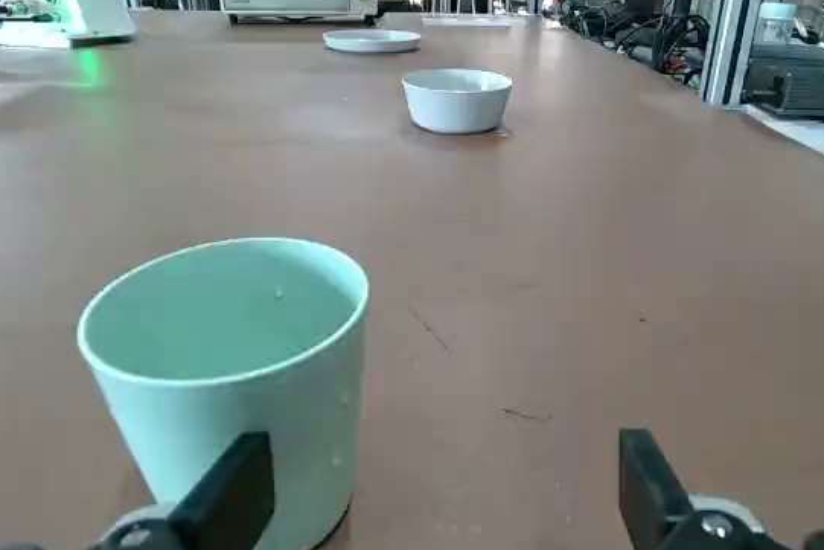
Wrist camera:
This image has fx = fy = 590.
Operator: left or right for the green cup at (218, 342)
Robot: left
Operator: Does the TCP fall short of the green cup after 3.9 inches along its heading? (Y/N)
Robot: N.
Operator: How big a vertical shift, in the gripper's own frame, aims the gripper at the green cup in inches? Digits only. Count up as positive.
Robot: 0.4
